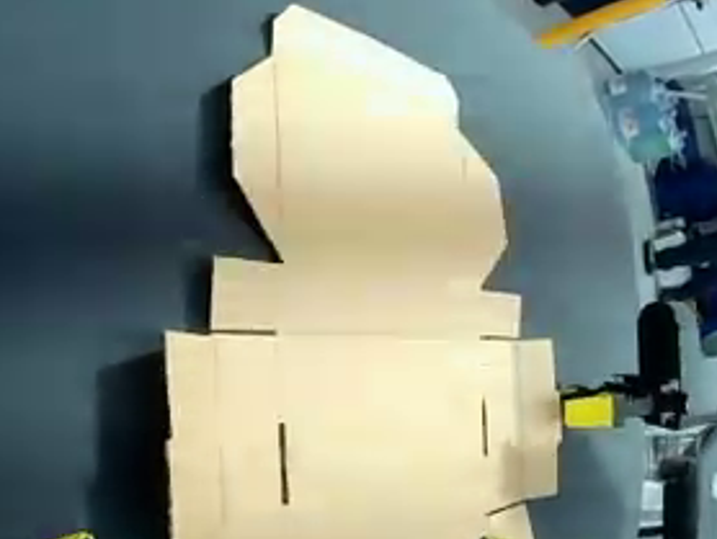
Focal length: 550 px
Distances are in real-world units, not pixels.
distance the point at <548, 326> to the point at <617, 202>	14.2 inches
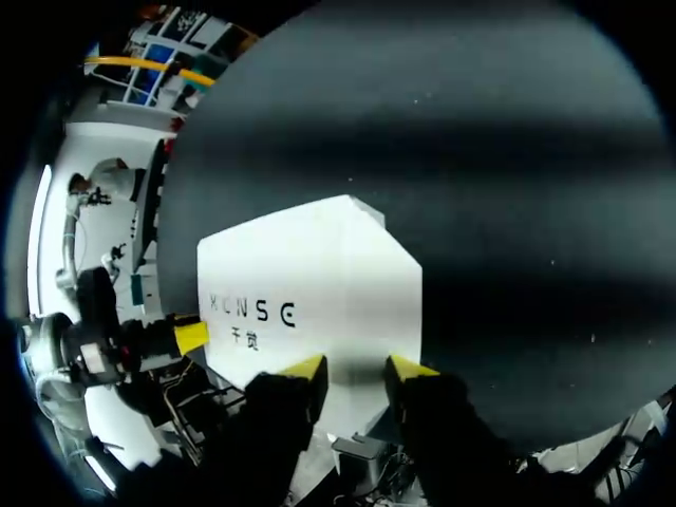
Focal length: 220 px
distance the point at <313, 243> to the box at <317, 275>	0.7 inches
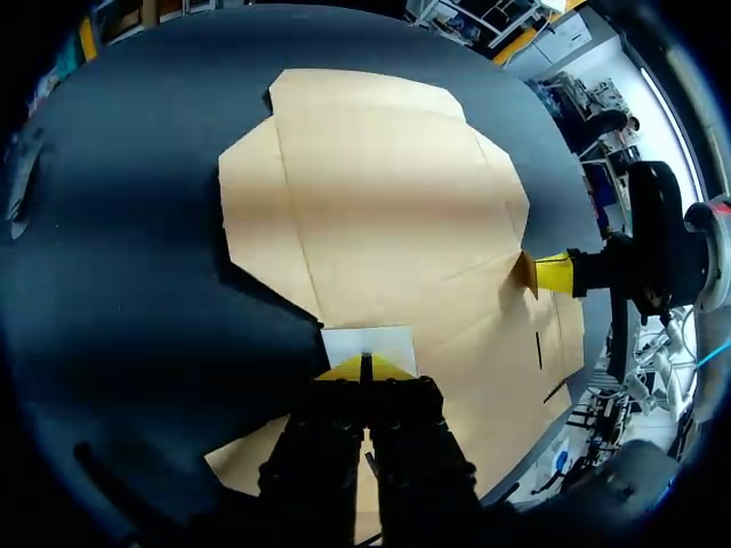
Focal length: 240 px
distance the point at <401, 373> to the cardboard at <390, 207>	3.7 inches
